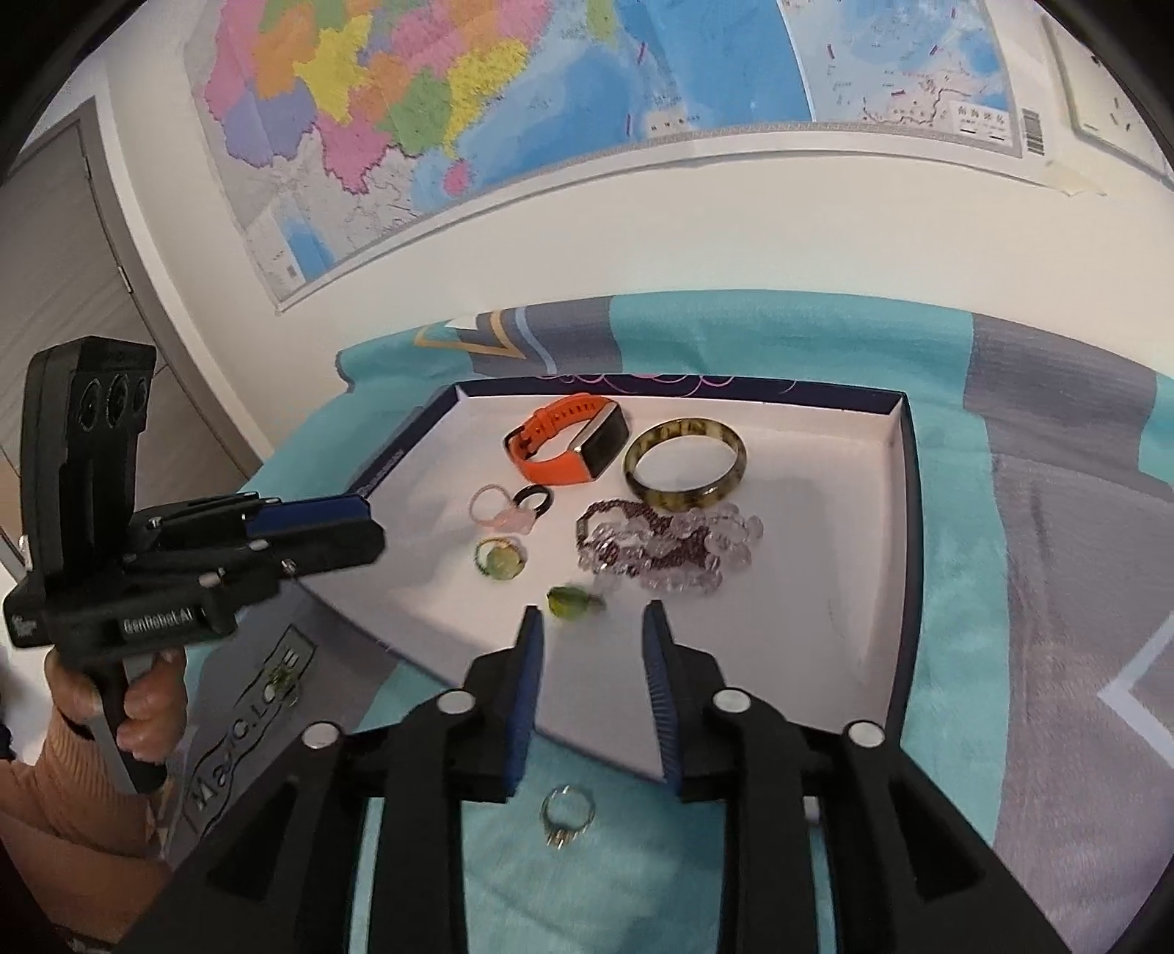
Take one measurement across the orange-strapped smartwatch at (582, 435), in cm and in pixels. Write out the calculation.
Real size ≈ 6.3 cm
Opposite edges: (518, 468), (623, 416)
Apparent size = √((623 - 518)² + (468 - 416)²) = 117 px
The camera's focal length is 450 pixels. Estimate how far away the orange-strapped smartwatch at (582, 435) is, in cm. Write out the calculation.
Depth = focal length × real size / apparent size = 450 × 6.3 / 117 = 24.2 cm
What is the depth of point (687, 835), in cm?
11.0
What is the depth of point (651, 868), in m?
0.10
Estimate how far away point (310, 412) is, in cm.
79.3
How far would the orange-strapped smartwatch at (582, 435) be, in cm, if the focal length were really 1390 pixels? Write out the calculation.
Depth = focal length × real size / apparent size = 1390 × 6.3 / 117 = 74.8 cm
